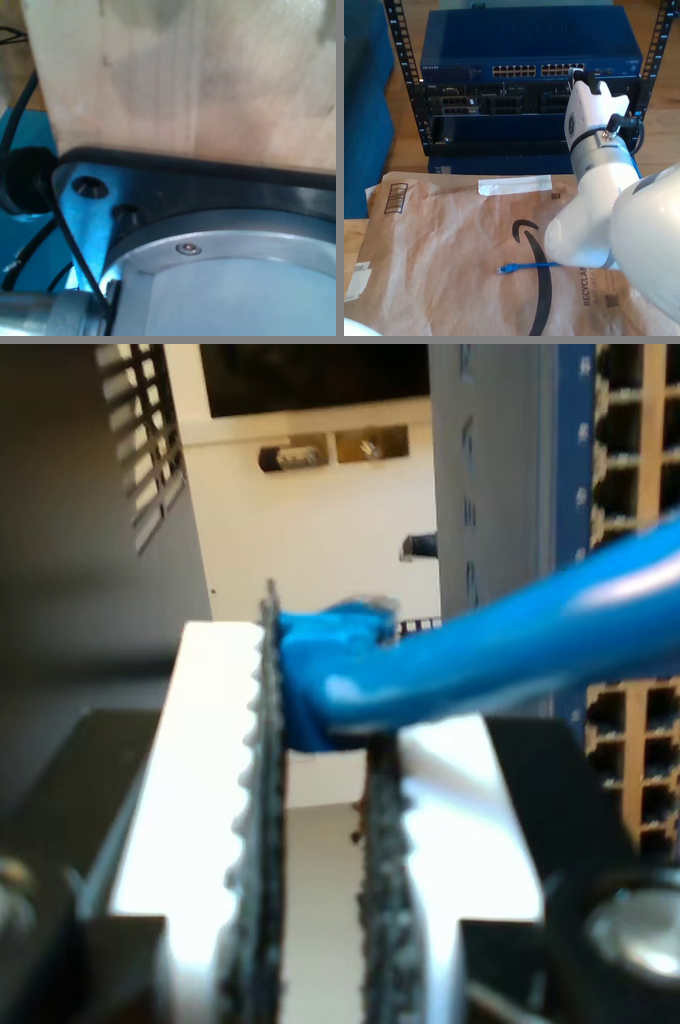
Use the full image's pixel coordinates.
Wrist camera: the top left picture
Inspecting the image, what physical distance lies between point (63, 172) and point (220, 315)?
0.065 metres

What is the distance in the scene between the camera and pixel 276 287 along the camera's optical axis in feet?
0.428

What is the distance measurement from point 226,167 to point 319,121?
0.100 feet

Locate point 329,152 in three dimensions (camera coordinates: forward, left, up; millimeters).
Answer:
(122, -47, 5)

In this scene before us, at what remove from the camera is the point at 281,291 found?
0.426 feet

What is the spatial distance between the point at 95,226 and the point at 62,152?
0.106 ft

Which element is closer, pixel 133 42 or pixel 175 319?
pixel 133 42

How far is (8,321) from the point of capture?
148 millimetres

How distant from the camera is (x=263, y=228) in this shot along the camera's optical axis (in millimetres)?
128

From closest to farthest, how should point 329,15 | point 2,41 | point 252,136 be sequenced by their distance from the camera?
point 329,15, point 252,136, point 2,41

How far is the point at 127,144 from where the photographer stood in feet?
0.425

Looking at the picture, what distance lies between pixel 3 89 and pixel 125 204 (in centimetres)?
122.1

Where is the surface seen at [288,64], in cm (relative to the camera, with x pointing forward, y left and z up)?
(10.3, -2.9, 2.5)

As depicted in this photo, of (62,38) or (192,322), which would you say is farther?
(192,322)

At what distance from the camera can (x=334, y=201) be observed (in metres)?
0.130

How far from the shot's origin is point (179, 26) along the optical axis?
9.9 cm

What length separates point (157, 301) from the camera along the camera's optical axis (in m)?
0.140

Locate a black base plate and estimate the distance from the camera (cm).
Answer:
[243,189], 13.0 cm
